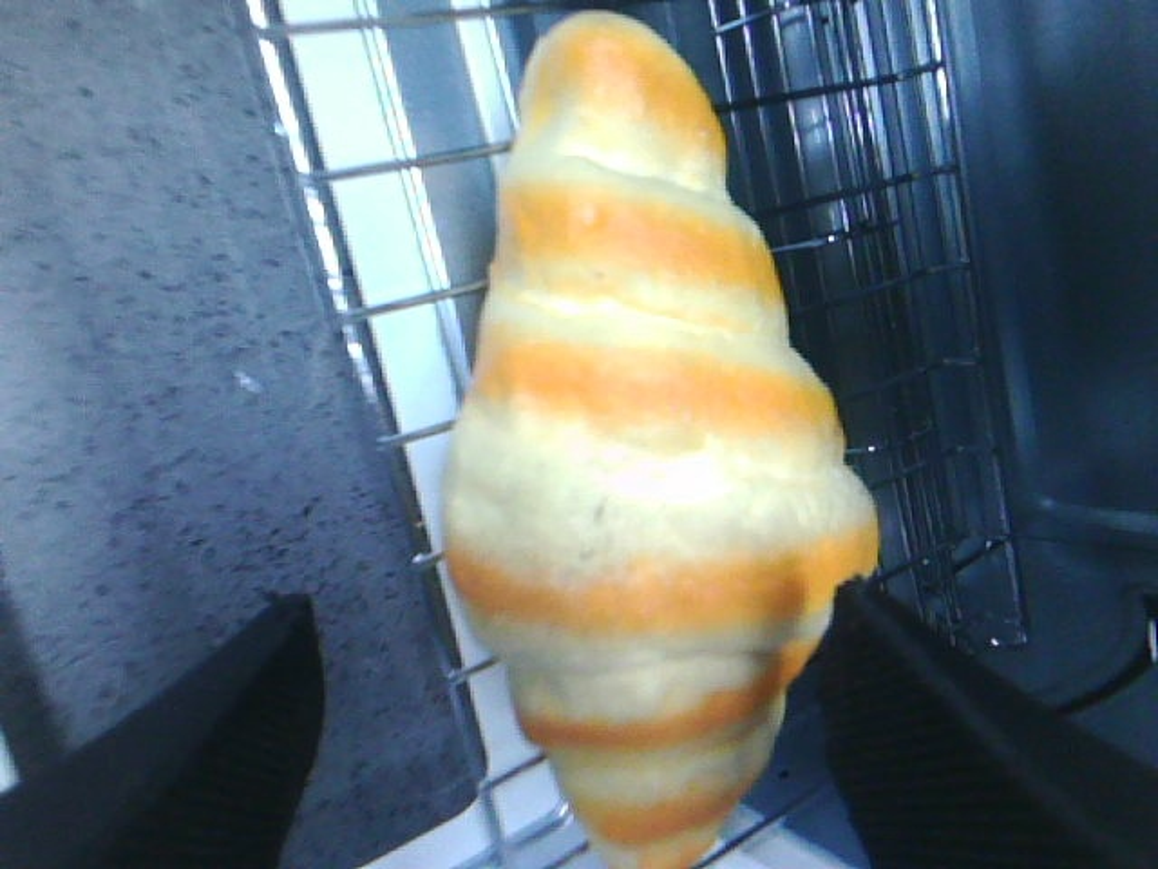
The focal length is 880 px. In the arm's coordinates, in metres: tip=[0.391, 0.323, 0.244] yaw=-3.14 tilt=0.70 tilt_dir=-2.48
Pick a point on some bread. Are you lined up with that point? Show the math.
Bread: at (661, 516)
Where the gripper would land, going straight down: (498, 627)
Gap right in the image ≈ 0.018 m
Gap up in the image ≈ 0.017 m
Image right, in the arm's axes = (cos(yaw), sin(yaw)) = (cos(-3.14), sin(-3.14)) = (-1.000, -0.002)
Image up, in the arm's axes = (-sin(yaw), cos(yaw)) = (0.002, -1.000)
Move = gap right × image right + gap up × image up = 0.018 × (-1.000, -0.002) + 0.017 × (0.002, -1.000) = (-0.018, -0.017) m
New position = tip + move = (0.391, 0.323) + (-0.018, -0.017) = (0.373, 0.306) m
Length of the move = √((-0.018)² + (-0.017)²) = 0.025 m
Lined up (within 0.02 m)? 0.025 ≥ 0.02, so no
